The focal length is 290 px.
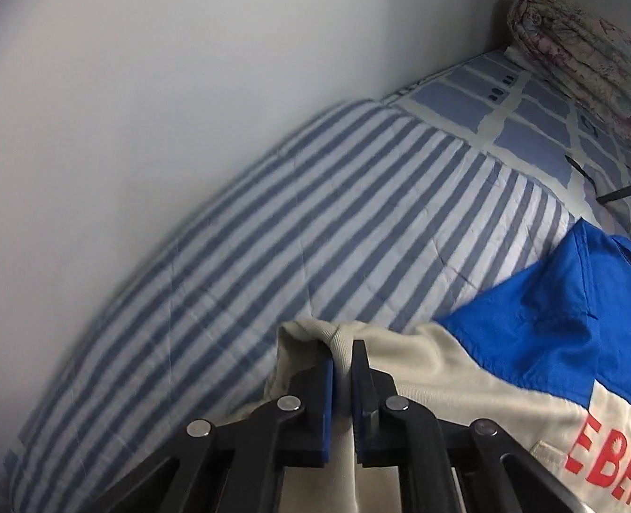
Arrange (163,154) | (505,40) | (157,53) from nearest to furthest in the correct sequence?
1. (157,53)
2. (163,154)
3. (505,40)

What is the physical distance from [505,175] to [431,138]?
97 mm

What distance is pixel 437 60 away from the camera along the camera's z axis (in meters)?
0.471

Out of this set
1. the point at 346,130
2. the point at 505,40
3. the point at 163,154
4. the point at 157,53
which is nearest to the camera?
the point at 157,53

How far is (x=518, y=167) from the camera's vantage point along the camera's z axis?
0.979 ft

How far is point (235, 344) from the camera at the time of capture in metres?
0.202

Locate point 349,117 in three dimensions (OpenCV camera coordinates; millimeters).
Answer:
(40, -172, 329)

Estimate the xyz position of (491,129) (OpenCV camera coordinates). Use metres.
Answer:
(0.255, -0.190, 0.342)

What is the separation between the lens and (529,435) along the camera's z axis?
0.129m

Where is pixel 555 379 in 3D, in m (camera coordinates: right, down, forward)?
(0.184, 0.095, 0.152)

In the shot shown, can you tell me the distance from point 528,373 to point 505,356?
0.079 feet

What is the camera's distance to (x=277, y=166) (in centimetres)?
28.8

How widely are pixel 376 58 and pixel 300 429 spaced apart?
1.481 feet

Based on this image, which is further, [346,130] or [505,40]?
[505,40]

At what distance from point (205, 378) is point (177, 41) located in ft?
0.860

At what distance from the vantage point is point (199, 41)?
17.9 centimetres

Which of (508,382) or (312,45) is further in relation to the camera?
(312,45)

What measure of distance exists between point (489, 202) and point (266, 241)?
218 mm

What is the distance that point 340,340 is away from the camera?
108mm

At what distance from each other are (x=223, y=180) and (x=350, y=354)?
0.853ft

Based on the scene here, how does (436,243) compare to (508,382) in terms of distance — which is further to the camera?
(436,243)

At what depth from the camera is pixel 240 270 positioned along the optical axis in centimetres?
23.2

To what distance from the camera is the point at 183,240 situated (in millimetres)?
248
